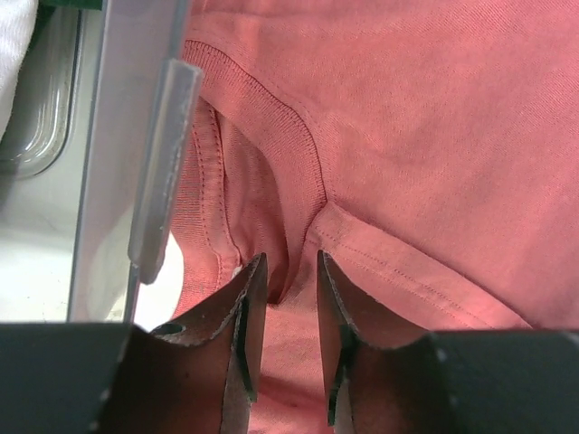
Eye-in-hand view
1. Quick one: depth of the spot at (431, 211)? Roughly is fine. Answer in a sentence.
Relative to the camera, the spot at (431, 211) sits at a depth of 164 millimeters.
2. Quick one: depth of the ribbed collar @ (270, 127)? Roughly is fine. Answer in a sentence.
Relative to the camera, the ribbed collar @ (270, 127) sits at a depth of 143 millimeters.
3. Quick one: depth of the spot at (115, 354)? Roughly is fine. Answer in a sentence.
Relative to the camera, the spot at (115, 354) sits at a depth of 32 millimeters.
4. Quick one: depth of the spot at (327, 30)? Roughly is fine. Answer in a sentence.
Relative to the camera, the spot at (327, 30) sits at a depth of 137 millimeters.
